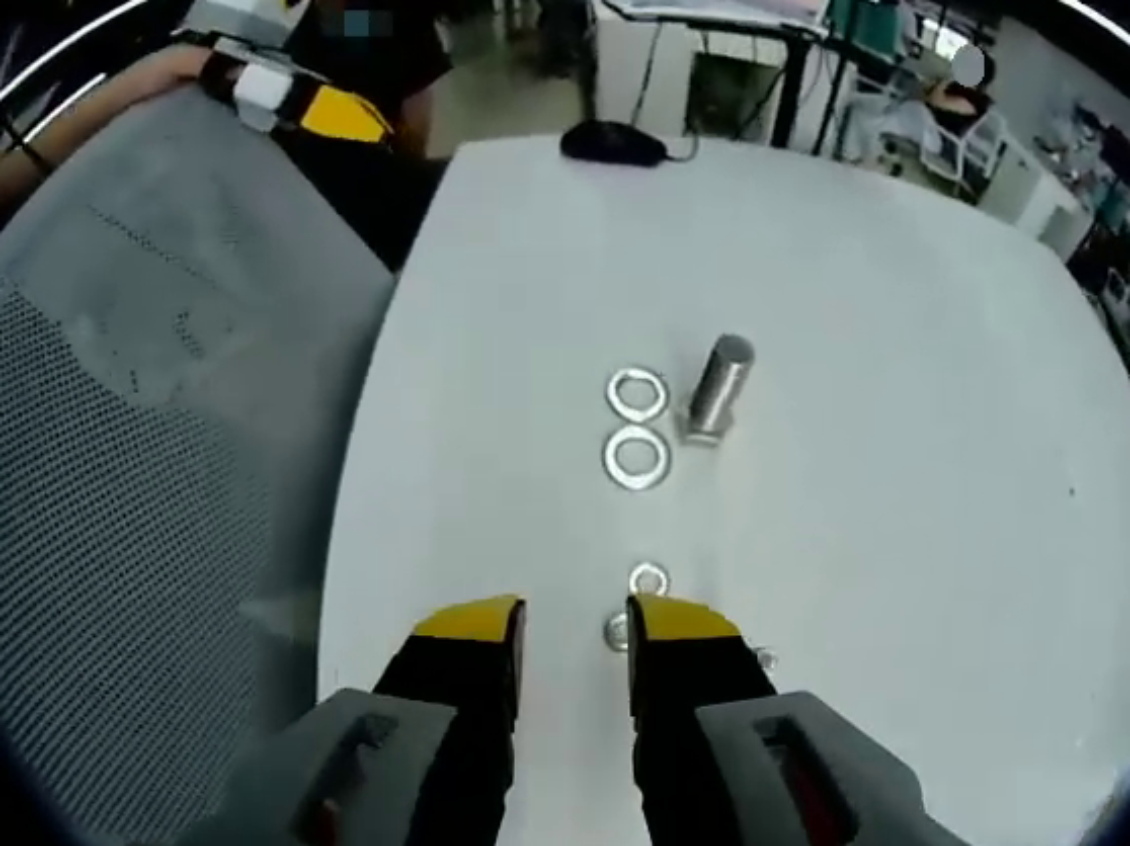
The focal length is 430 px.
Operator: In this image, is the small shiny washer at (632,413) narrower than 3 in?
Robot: yep
